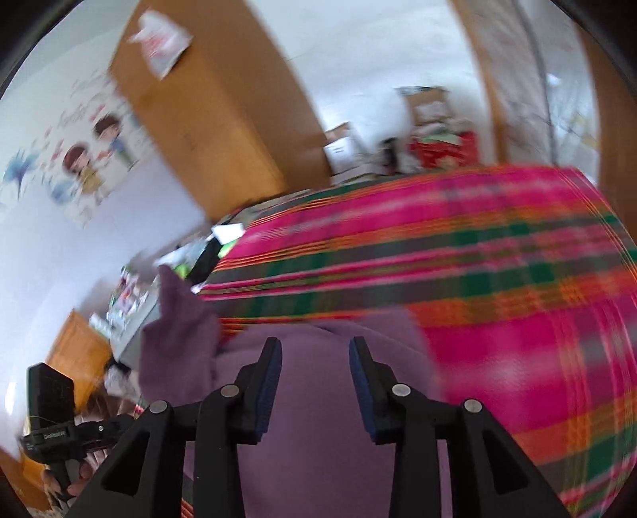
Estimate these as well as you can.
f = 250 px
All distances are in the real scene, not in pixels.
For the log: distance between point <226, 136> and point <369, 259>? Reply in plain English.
Going straight from point <226, 136> to point <369, 259> covers 1.029 m.
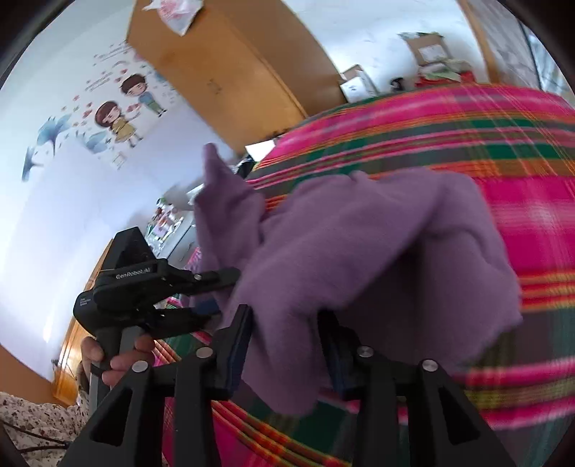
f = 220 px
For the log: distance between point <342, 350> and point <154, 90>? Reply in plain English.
Going straight from point <342, 350> to point <154, 90> covers 1.877 m.
